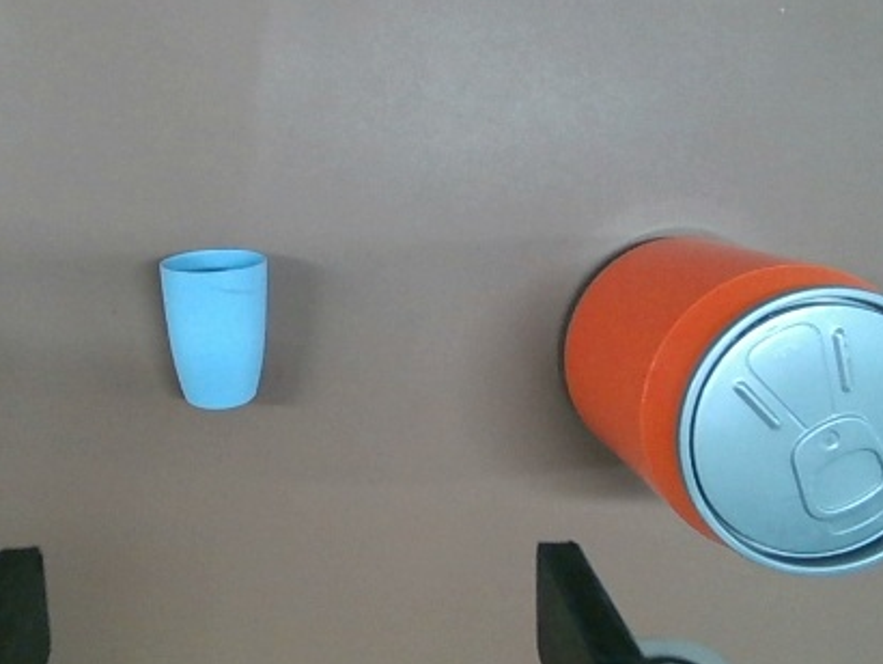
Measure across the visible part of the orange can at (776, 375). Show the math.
Physical size ≈ 16.7 cm
Edges: (694, 527), (834, 270)
Apparent size = √((834 - 694)² + (527 - 270)²) = 293 px
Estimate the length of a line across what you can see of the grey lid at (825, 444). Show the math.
Physical size ≈ 16.4 cm
Edges: (825, 289), (825, 570)
Apparent size = 570 - 289 = 281 px
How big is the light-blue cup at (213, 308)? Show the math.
Physical size ≈ 12.0 cm
Edges: (213, 249), (213, 408)
Apparent size = 408 - 249 = 159 px
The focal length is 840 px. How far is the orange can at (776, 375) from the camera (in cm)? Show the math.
Distance from the camera = focal length · physical size / apparent size = 840 · 16.7 / 293 = 47.9 cm
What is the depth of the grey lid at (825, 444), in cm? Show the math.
Distance from the camera = focal length · physical size / apparent size = 840 · 16.4 / 281 = 49.0 cm
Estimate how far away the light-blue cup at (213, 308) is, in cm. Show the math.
Distance from the camera = focal length · physical size / apparent size = 840 · 12.0 / 159 = 63.4 cm
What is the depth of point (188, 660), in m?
0.685
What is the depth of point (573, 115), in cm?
63.4
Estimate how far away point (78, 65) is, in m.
0.623
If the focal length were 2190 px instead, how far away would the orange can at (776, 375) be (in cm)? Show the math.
Distance from the camera = focal length · physical size / apparent size = 2190 · 16.7 / 293 = 124.8 cm
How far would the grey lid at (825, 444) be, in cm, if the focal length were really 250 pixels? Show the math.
Distance from the camera = focal length · physical size / apparent size = 250 · 16.4 / 281 = 14.6 cm
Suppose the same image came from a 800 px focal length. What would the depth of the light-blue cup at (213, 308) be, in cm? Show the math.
Distance from the camera = focal length · physical size / apparent size = 800 · 12.0 / 159 = 60.4 cm
